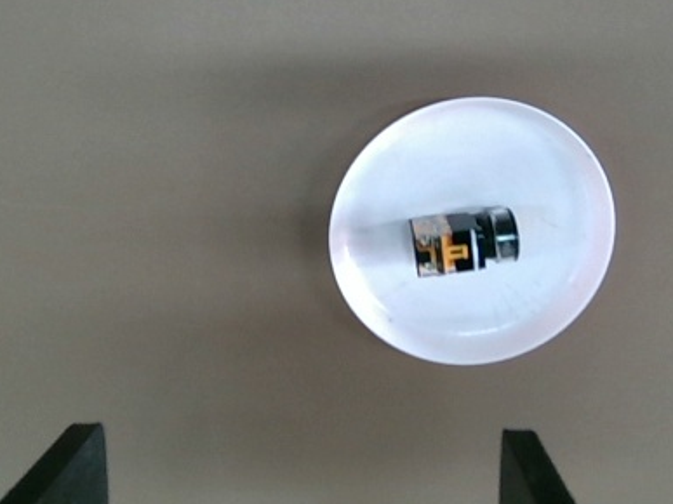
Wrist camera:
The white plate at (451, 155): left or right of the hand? That's right.
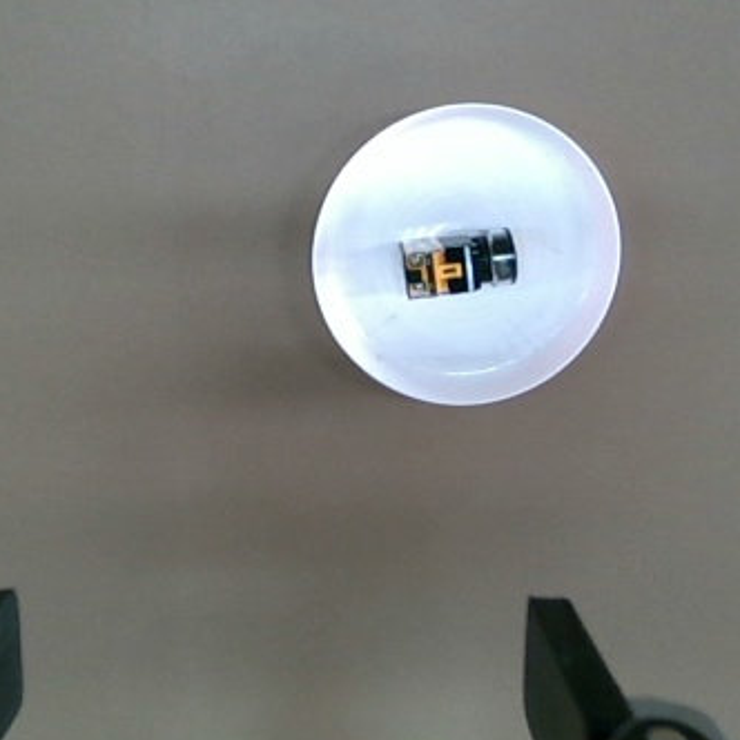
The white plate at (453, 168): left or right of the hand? That's right.
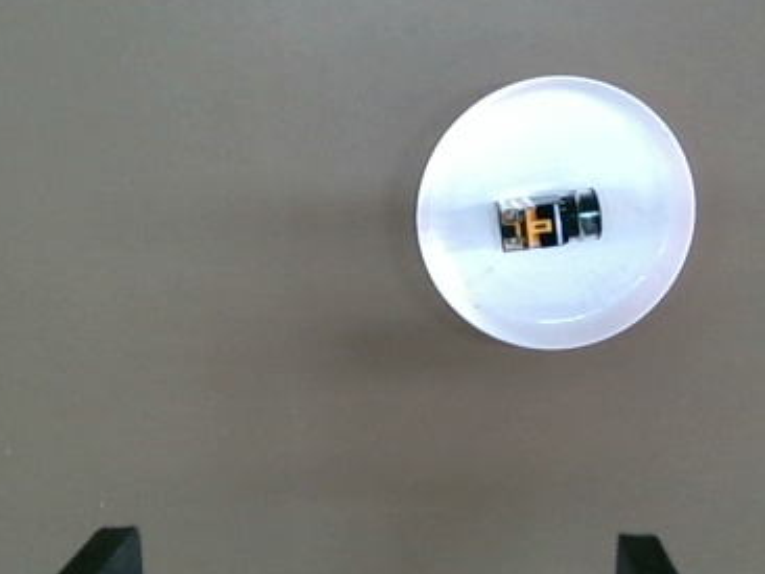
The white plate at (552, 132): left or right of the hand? That's right.
